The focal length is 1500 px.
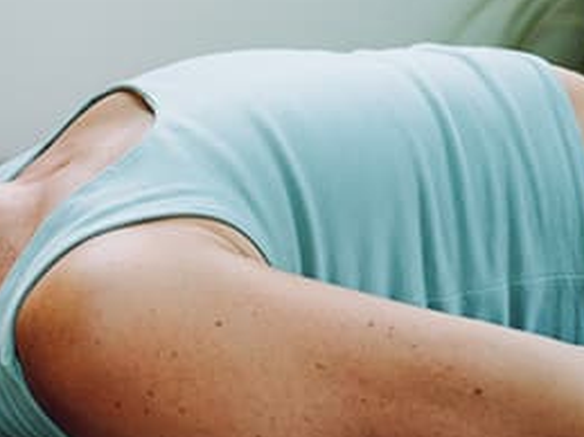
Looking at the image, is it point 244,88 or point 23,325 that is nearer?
point 23,325

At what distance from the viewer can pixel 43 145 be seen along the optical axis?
1.23m

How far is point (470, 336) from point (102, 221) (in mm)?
248

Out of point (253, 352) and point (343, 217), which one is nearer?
point (253, 352)

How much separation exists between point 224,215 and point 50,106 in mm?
1022

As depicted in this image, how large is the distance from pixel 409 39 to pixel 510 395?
3.96 ft

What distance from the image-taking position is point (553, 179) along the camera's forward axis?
3.71ft

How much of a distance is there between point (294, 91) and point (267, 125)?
5 cm

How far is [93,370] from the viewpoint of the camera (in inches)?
35.5

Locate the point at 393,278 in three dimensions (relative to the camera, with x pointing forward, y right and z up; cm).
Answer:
(109, 7, -4)

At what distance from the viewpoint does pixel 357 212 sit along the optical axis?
3.59 feet

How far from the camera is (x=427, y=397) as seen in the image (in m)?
0.90

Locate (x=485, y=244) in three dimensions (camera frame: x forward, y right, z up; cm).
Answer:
(112, 14, -2)

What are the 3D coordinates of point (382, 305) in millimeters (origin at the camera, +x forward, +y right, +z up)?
(921, 53, -52)

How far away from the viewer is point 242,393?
35.1 inches

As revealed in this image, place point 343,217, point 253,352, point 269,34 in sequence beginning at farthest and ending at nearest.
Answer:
1. point 269,34
2. point 343,217
3. point 253,352

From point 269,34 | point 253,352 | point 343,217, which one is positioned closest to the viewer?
point 253,352

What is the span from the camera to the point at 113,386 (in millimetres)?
900

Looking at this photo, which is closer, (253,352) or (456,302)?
(253,352)

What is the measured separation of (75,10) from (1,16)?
0.33 ft

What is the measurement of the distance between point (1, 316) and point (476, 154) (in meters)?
0.38

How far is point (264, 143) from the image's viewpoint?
3.57 ft

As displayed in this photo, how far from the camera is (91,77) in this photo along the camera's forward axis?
197 cm
